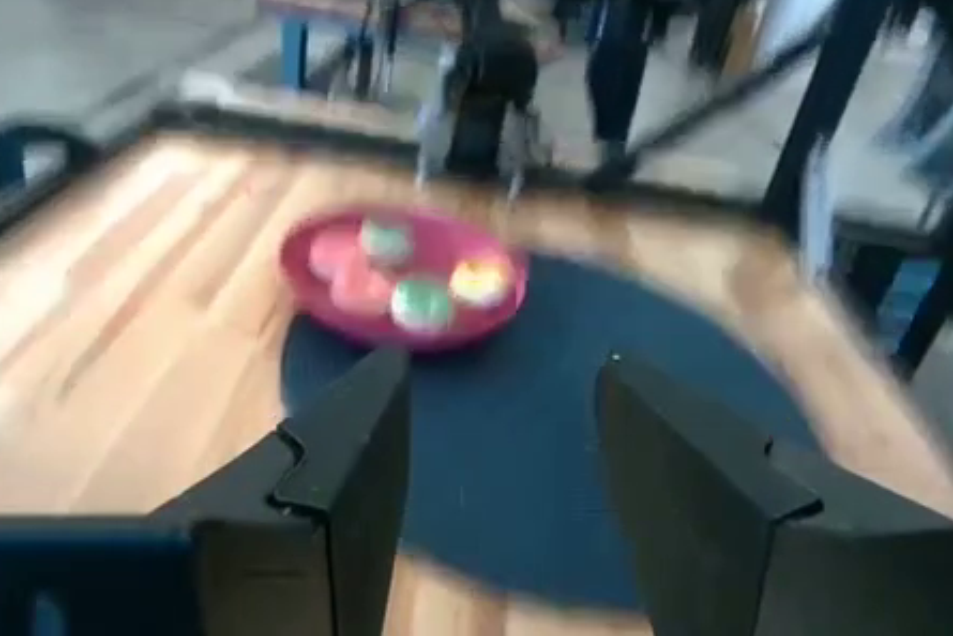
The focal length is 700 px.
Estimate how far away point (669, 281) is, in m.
0.689
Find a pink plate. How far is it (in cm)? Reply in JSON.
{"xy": [450, 240], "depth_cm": 64.5}
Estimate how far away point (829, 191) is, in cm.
76.1
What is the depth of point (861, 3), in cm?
70.3
